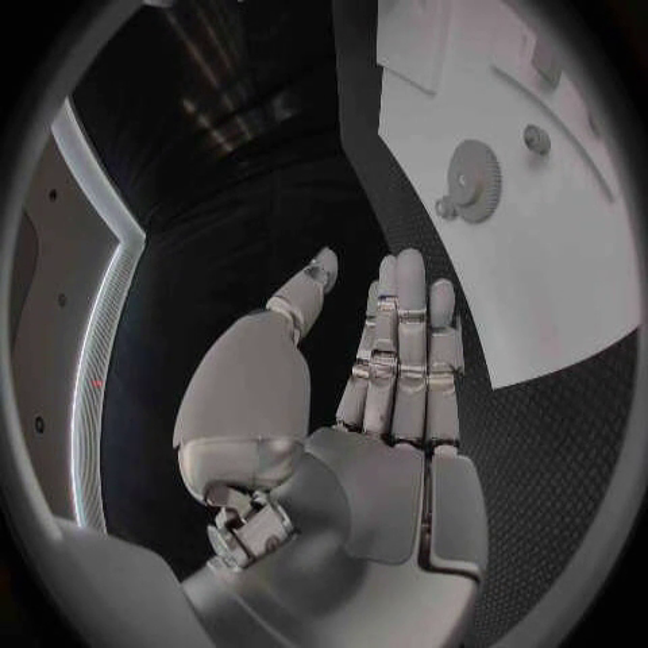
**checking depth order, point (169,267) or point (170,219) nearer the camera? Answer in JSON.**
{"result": "point (169,267)"}

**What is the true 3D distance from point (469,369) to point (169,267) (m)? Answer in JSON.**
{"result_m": 1.590}

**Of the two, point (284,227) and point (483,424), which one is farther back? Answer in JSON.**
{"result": "point (284,227)"}

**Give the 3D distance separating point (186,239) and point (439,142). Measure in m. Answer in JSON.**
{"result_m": 1.576}

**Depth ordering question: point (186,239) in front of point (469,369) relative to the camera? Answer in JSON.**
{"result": false}

